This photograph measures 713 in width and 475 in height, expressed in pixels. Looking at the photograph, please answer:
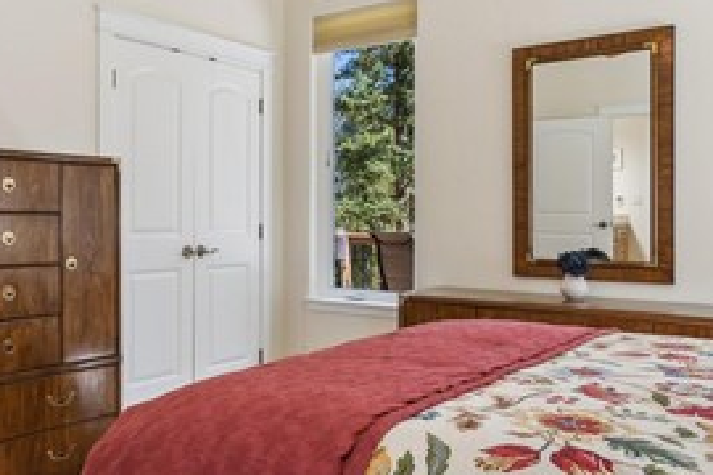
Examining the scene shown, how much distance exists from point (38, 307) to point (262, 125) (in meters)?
2.13

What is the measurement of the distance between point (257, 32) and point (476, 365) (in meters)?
3.27

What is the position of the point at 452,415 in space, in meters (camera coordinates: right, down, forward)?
(0.14, 0.28, 1.30)

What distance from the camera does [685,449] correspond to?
3.91 ft

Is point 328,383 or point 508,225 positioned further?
point 508,225

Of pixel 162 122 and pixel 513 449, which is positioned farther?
pixel 162 122

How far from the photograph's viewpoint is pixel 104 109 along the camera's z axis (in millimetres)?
3584

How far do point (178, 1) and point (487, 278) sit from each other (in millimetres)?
2128

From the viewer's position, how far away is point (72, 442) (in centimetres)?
286

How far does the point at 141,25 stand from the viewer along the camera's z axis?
376 centimetres

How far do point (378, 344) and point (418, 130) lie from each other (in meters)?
2.48

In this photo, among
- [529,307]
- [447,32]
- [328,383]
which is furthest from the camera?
[447,32]

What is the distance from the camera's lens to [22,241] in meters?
2.64

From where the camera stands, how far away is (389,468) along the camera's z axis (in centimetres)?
115

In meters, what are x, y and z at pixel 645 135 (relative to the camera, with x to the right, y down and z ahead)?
(1.23, -0.45, 3.71)

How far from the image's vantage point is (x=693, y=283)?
3.62 m

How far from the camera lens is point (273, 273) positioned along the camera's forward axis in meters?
4.66

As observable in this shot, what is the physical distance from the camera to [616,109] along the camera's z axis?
12.3 feet

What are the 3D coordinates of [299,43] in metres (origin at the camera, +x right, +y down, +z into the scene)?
(-0.36, -1.16, 4.66)

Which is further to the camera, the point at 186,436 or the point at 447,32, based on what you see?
the point at 447,32

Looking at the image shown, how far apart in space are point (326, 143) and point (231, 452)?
363 cm

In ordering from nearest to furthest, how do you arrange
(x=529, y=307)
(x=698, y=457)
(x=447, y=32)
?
(x=698, y=457), (x=529, y=307), (x=447, y=32)

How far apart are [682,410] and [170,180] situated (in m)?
3.00
